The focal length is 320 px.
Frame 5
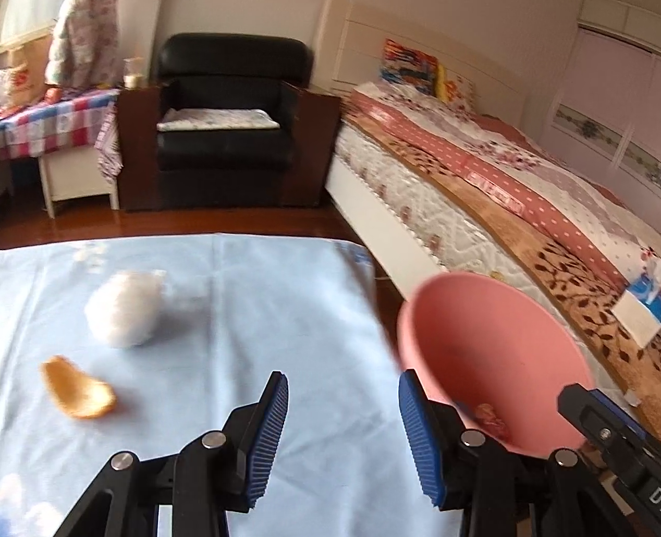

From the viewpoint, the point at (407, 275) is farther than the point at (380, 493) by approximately 79.2 centimeters.
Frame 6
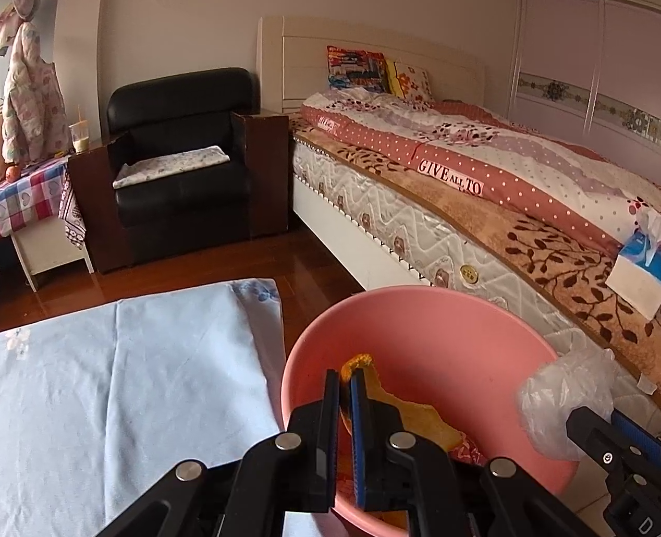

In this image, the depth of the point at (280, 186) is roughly 134.8 centimeters.
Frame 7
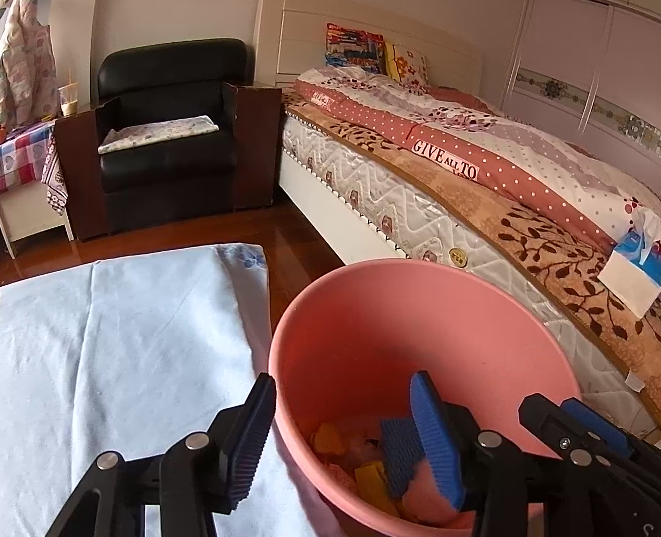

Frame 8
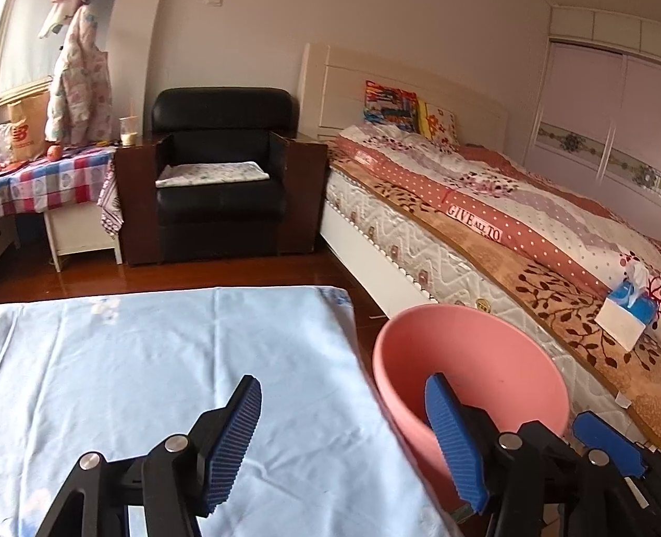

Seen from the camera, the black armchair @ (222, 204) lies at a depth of 127.5 centimeters.
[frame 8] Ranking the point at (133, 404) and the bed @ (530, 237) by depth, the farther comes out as the bed @ (530, 237).
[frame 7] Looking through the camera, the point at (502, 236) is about 47.3 centimeters away.
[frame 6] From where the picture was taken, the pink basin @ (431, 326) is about 30.1 centimeters away.
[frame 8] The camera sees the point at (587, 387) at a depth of 41.6 centimeters.
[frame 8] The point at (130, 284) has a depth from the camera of 118.6 centimeters.
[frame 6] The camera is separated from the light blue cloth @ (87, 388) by 21.1 centimeters.
